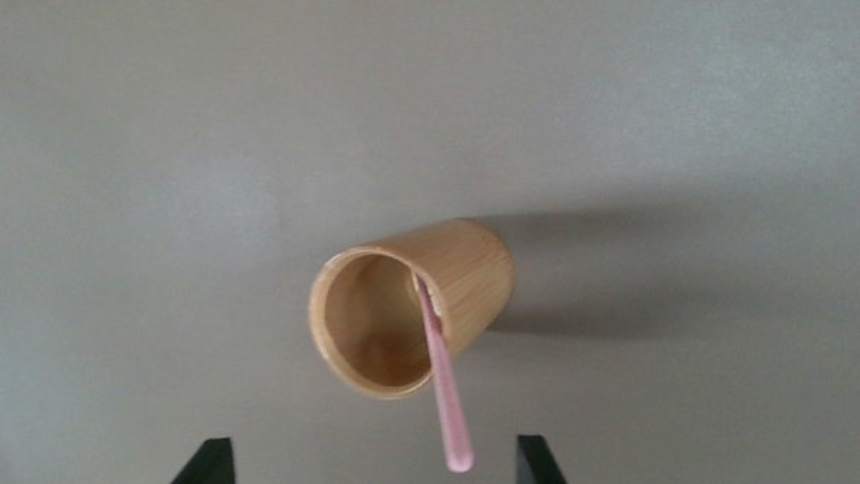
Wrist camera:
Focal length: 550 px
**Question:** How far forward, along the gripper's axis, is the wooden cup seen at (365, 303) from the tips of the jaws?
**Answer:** 7.2 in

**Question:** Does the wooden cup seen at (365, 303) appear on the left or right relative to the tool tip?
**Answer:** left

